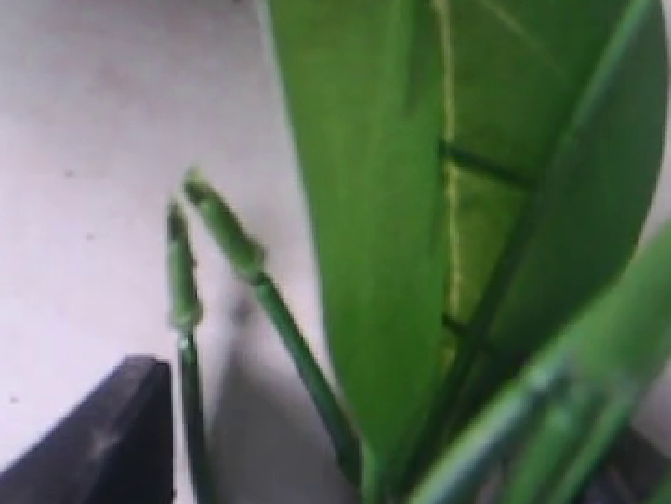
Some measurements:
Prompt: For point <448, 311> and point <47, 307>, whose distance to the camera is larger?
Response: point <47, 307>

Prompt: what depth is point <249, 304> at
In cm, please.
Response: approx. 13.3 cm

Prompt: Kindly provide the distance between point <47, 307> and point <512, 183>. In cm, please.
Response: approx. 7.1 cm

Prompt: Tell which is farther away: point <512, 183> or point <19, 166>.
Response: point <19, 166>

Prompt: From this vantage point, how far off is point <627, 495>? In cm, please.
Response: approx. 8.5 cm

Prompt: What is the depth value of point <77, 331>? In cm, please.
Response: approx. 13.6 cm

